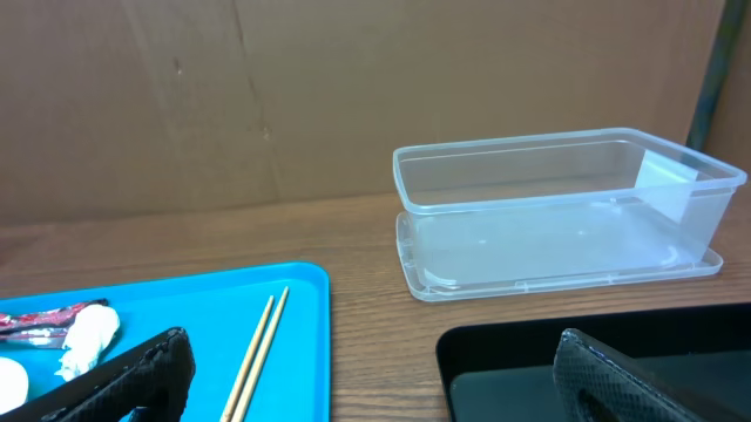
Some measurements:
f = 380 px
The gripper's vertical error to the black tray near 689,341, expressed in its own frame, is 0.146 m down.
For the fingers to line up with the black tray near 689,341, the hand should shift 0.248 m right.
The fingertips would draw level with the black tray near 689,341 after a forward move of 0.156 m.
